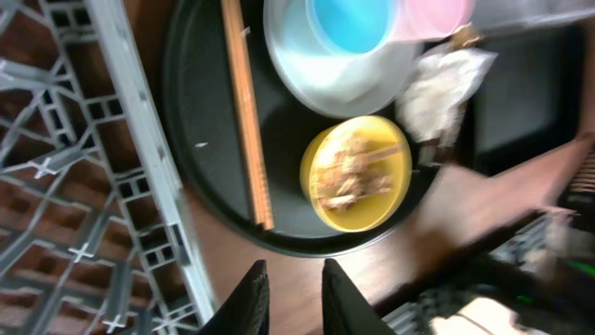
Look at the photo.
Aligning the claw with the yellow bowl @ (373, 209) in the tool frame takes 8.6cm to the right and 12.3cm down.
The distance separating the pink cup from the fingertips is 27.4cm.
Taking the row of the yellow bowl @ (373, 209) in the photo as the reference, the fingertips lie below it.
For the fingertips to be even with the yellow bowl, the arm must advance 22.0cm.
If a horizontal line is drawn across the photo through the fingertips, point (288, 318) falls below it.
